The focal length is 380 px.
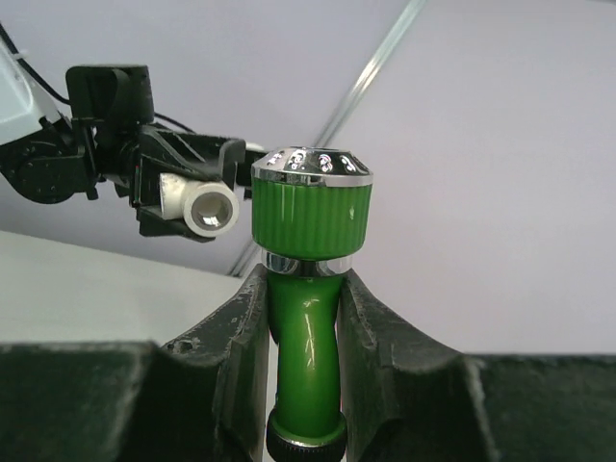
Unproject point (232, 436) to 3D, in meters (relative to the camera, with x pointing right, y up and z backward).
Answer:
(-0.014, -0.037, -0.066)

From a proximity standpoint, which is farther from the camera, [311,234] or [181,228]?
[181,228]

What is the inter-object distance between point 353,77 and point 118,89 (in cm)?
74.6

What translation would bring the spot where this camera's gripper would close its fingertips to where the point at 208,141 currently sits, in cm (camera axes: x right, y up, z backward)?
(-8.7, 9.3, -17.4)

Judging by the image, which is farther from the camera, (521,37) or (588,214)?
(521,37)

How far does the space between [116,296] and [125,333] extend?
9.3 centimetres

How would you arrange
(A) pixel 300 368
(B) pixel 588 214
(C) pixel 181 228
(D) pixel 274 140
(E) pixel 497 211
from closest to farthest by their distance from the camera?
(A) pixel 300 368, (C) pixel 181 228, (B) pixel 588 214, (E) pixel 497 211, (D) pixel 274 140

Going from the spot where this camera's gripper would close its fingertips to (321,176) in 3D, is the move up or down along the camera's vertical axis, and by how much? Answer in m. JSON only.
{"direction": "up", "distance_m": 0.032}

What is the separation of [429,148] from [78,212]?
2.463 feet

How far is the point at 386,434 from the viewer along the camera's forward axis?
0.063 meters

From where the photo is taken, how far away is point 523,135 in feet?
2.283

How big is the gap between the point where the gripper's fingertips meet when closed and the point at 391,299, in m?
0.683

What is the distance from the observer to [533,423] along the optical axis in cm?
3.1

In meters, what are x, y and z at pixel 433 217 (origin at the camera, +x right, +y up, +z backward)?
(0.253, 0.029, -0.777)

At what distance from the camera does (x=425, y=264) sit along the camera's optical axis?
0.767m

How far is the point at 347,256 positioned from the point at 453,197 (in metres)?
0.702

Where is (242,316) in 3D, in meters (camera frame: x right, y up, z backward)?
(-0.017, -0.021, -0.094)

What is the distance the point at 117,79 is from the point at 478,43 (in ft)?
2.454

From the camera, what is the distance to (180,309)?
75.9 cm

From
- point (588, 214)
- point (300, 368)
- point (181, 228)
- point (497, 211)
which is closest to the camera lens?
point (300, 368)

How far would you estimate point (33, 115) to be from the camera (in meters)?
0.320

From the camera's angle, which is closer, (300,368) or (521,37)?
(300,368)

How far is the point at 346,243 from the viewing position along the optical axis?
11.2 centimetres

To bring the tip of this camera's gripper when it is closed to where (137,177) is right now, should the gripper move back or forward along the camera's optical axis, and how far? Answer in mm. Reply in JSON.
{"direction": "forward", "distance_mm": 146}

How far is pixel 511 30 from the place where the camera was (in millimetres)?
753

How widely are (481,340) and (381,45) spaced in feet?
2.419

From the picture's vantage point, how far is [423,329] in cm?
74.1
